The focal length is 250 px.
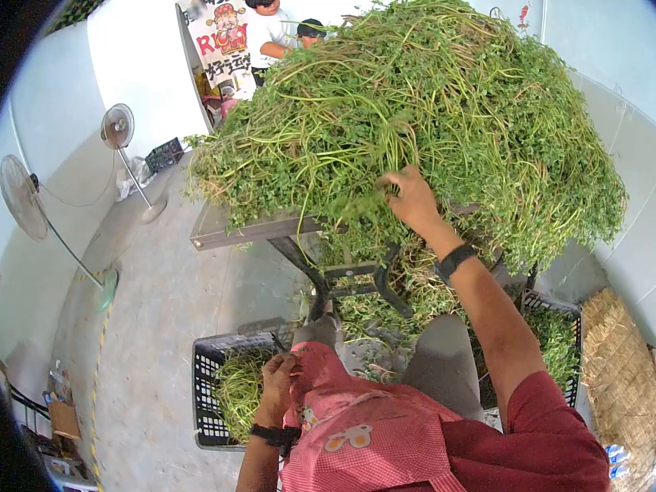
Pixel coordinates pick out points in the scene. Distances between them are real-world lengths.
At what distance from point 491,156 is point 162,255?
1916 mm

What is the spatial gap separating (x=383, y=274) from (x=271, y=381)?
0.513m

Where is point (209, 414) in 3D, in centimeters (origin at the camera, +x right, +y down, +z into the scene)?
(-47.7, 62.8, 72.7)

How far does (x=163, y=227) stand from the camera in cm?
182.6

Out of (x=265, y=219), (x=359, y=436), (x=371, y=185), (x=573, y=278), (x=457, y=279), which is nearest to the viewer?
(x=359, y=436)

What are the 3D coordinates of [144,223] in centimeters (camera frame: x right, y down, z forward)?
(-174.6, -21.5, 191.1)

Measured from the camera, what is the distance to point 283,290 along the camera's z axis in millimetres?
1245

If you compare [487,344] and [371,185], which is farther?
[371,185]

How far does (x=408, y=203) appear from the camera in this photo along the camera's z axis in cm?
37.2

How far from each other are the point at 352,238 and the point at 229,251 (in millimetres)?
978

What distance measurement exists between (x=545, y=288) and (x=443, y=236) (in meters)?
1.327

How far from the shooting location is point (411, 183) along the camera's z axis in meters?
0.372

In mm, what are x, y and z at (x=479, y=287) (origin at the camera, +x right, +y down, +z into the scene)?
(194, 54, 280)

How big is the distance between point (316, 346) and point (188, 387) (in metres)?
0.880

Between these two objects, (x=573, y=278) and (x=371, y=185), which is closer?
(x=371, y=185)

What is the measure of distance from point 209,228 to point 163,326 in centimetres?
107.1

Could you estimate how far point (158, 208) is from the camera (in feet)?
6.865

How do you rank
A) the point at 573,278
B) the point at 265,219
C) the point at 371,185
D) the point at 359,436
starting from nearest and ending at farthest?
the point at 359,436
the point at 371,185
the point at 265,219
the point at 573,278

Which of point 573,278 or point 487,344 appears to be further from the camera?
point 573,278

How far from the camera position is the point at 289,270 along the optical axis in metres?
1.344

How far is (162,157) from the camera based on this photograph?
9.425 ft

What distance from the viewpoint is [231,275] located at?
135.1 centimetres

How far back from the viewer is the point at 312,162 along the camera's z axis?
464mm
